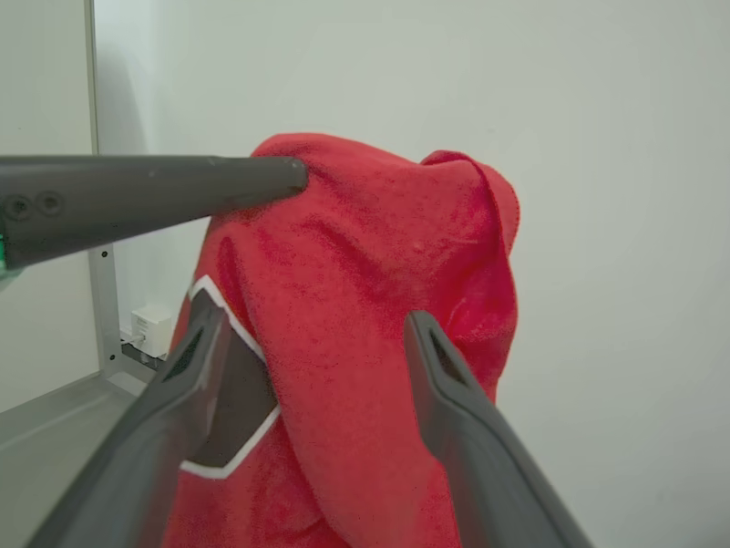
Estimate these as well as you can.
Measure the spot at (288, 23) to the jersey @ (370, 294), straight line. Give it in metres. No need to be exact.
I get 0.67 m.
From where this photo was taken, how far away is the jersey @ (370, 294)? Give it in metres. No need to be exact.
The depth is 0.14 m.
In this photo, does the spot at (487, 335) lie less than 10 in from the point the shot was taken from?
Yes
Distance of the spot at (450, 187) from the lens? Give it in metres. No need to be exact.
0.15 m from the camera.
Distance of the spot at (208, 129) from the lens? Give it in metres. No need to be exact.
Close to 0.80 m.
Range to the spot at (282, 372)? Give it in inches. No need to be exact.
The camera is 5 in from the spot at (282, 372).
